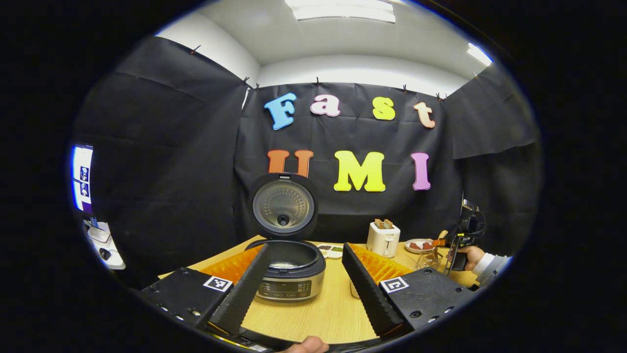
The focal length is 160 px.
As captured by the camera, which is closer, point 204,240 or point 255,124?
point 204,240

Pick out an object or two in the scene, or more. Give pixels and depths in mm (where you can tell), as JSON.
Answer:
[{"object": "holder", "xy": [427, 260]}, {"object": "rice cooker", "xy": [290, 274], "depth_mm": 286}]

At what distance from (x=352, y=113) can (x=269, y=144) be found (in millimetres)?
682

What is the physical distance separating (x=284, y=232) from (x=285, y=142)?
80.4 cm

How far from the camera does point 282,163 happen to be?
1.06 m

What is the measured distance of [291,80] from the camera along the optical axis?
64.63 inches

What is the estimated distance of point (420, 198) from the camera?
0.89m

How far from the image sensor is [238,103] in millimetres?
1023

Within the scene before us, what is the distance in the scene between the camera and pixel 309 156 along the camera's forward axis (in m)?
1.06

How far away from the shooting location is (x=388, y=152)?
0.99 meters

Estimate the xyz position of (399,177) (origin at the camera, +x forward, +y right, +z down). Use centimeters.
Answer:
(94.1, 60.2, -0.1)

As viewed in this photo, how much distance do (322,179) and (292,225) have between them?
601 mm

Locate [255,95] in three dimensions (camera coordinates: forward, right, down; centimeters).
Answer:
(114.1, -49.5, -82.3)

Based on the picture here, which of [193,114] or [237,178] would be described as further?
[237,178]

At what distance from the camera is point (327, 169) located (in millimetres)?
1036

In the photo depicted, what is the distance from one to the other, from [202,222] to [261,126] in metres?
0.89

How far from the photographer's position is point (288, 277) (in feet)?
0.90
